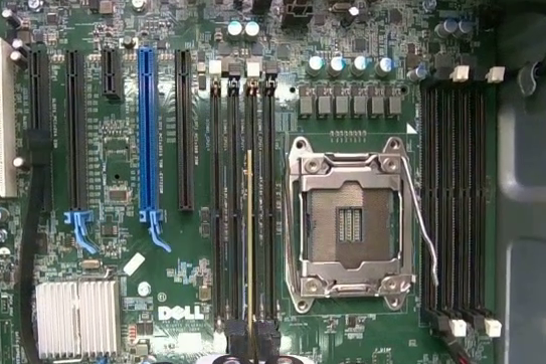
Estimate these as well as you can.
the silver heatsink at [78, 312] width, estimated:
0.046 m.
